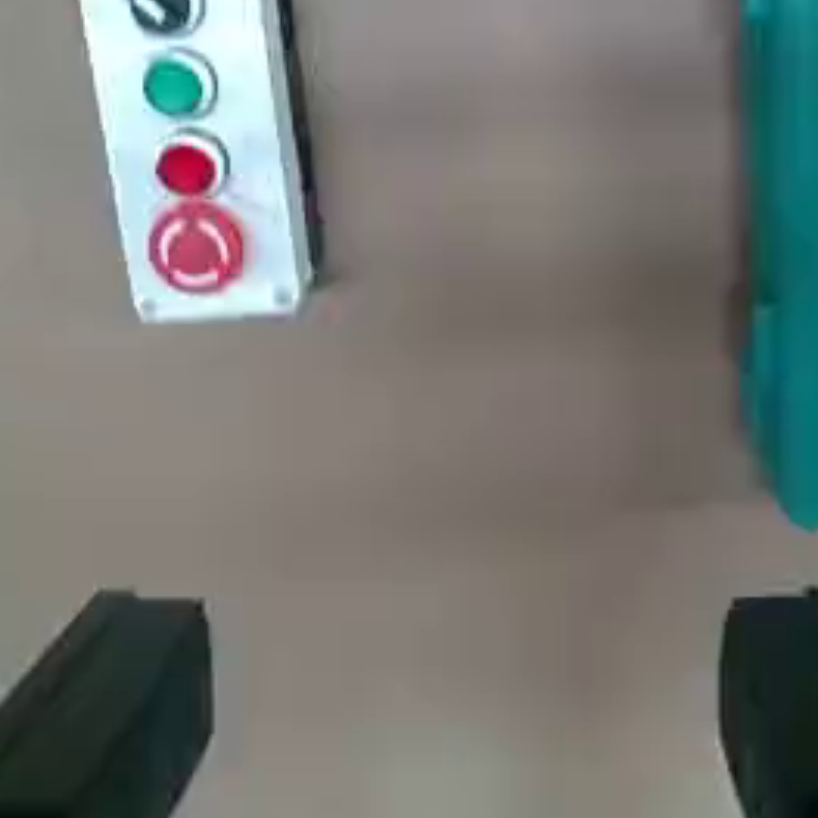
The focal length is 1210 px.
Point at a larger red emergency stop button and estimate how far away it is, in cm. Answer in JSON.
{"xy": [200, 237], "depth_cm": 49.0}
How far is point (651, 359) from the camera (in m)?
0.594
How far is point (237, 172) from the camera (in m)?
0.493
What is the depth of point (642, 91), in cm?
55.5
